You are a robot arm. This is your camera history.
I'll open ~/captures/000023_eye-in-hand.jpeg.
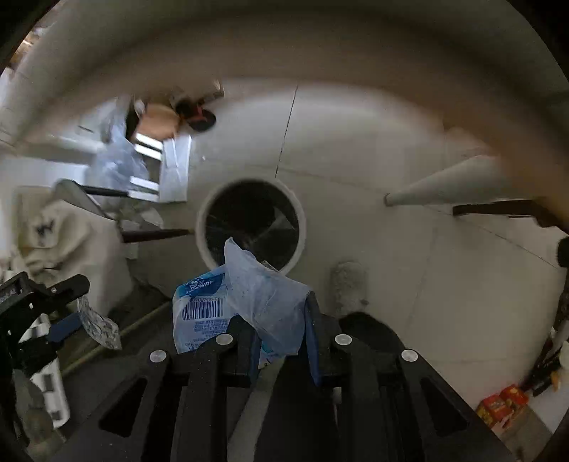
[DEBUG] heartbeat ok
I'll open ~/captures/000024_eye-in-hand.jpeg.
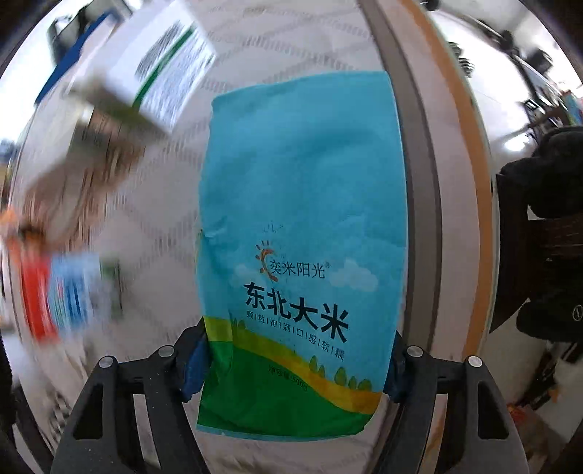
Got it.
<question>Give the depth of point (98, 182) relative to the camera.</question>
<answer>12.2 cm.</answer>
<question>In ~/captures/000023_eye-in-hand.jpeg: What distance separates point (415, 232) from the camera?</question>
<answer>65.9 cm.</answer>
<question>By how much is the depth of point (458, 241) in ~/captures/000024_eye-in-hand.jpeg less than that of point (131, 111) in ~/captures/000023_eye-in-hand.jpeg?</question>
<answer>48.0 cm.</answer>
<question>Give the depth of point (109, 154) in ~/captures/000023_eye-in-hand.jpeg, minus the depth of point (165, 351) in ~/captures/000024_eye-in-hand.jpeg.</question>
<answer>51.7 cm.</answer>
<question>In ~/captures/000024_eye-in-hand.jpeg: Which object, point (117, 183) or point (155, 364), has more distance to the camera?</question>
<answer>Point (117, 183).</answer>
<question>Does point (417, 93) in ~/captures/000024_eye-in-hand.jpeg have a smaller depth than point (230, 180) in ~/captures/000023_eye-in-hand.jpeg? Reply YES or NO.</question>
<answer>YES.</answer>
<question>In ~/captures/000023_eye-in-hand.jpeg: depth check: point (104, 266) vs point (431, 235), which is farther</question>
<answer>Point (431, 235).</answer>
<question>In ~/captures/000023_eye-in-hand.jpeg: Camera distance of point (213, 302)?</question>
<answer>13.7 cm.</answer>
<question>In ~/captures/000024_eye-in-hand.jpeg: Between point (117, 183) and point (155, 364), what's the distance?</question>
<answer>13.7 cm.</answer>
